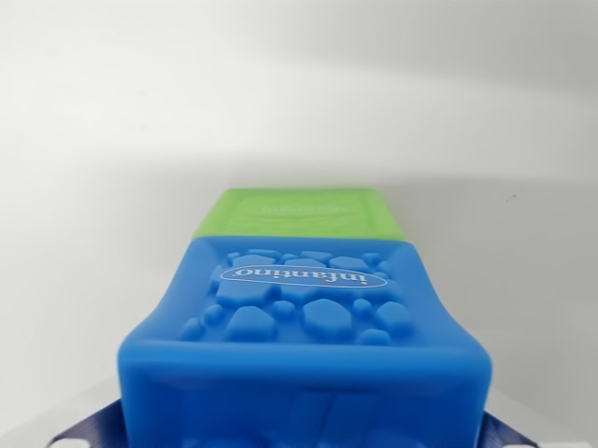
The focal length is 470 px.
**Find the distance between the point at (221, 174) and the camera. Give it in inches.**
about 6.6 inches

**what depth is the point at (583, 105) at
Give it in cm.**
about 16.2 centimeters

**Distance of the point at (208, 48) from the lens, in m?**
about 0.157 meters

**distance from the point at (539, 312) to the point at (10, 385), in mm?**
about 213 millimeters

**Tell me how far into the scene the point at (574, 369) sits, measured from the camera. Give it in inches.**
about 7.5 inches

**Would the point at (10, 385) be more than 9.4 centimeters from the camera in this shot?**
yep

